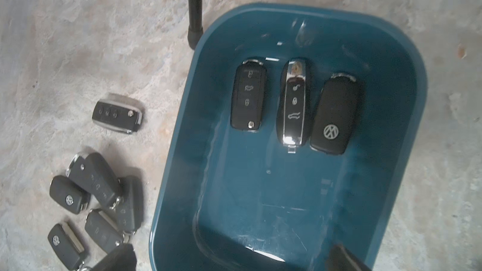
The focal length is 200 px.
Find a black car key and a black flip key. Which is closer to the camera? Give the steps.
Black car key: at (248, 92), depth ≈ 20.6 cm
Black flip key: at (67, 193), depth ≈ 29.0 cm
Comparison: 20.6 < 29.0
Closer to the camera: black car key
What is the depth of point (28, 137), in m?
0.340
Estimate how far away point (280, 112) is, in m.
0.197
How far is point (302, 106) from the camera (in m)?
0.188
